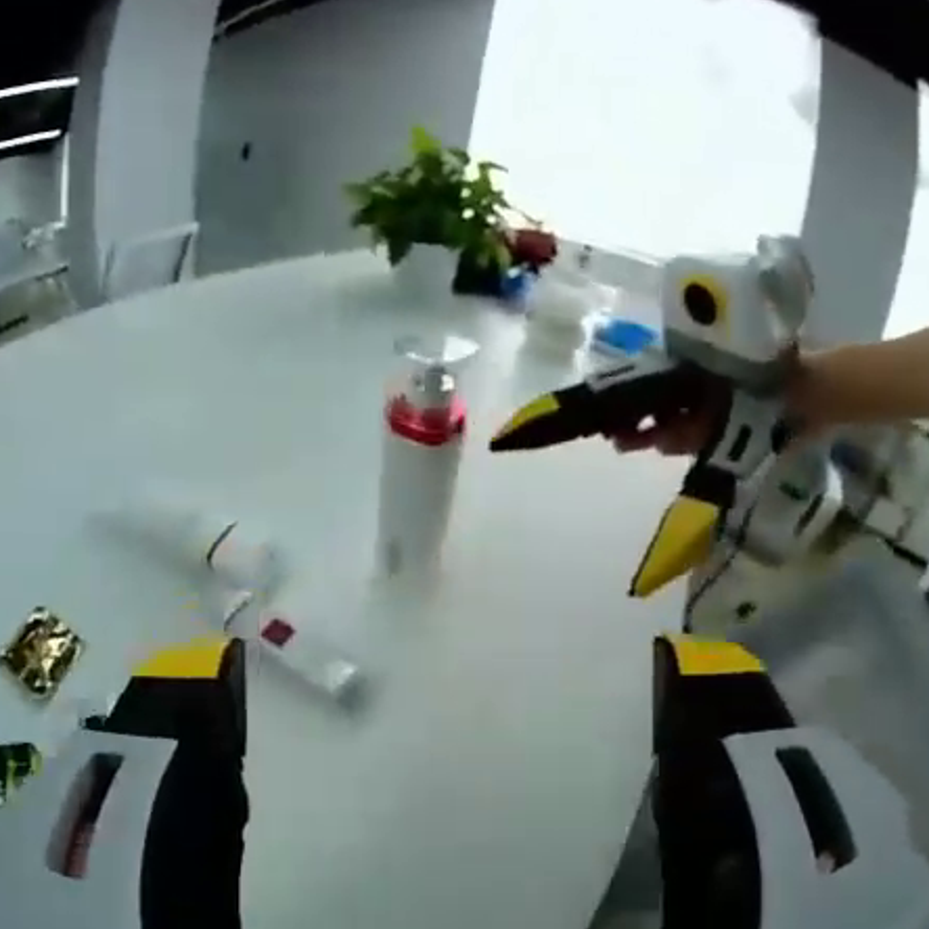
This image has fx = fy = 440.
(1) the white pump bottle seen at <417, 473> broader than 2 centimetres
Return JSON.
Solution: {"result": true}
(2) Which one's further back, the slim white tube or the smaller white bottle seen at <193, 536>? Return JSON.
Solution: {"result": "smaller white bottle"}
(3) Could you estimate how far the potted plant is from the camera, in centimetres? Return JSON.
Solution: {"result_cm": 81.5}
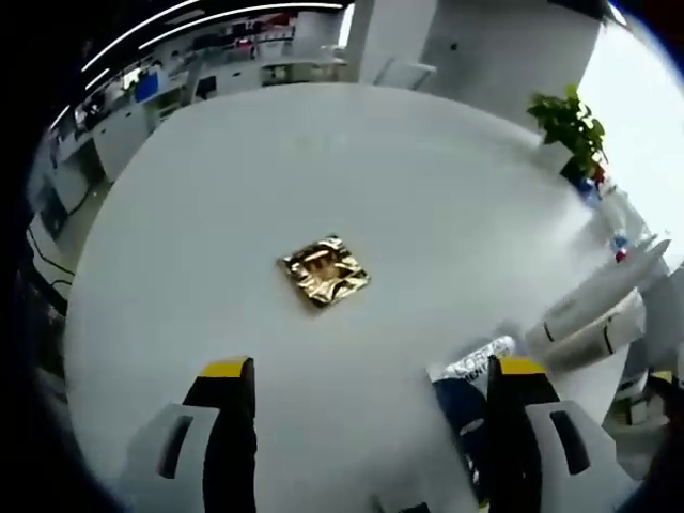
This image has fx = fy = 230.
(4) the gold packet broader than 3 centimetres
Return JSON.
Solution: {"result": true}
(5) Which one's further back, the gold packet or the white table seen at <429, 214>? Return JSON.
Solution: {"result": "white table"}
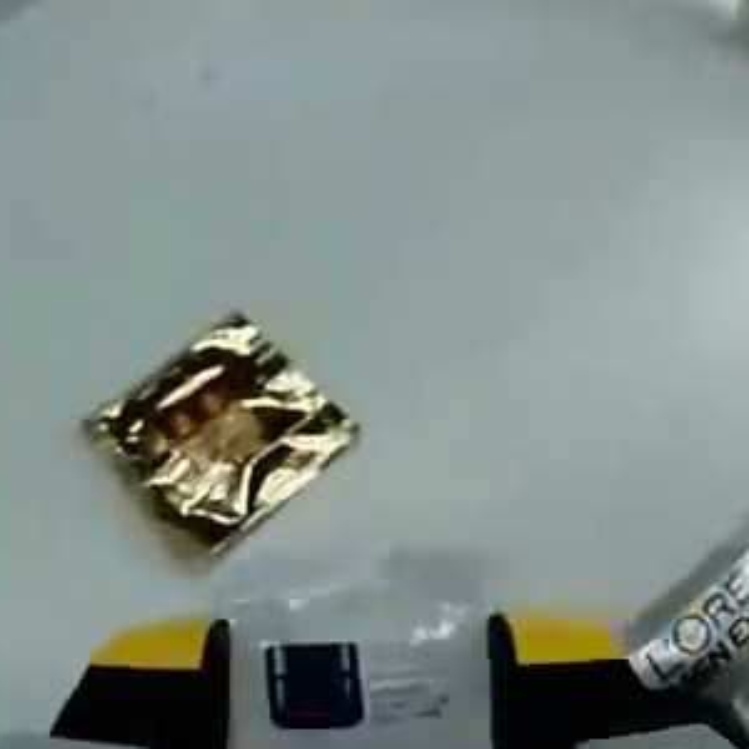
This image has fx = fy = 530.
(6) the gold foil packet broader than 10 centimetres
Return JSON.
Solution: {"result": false}
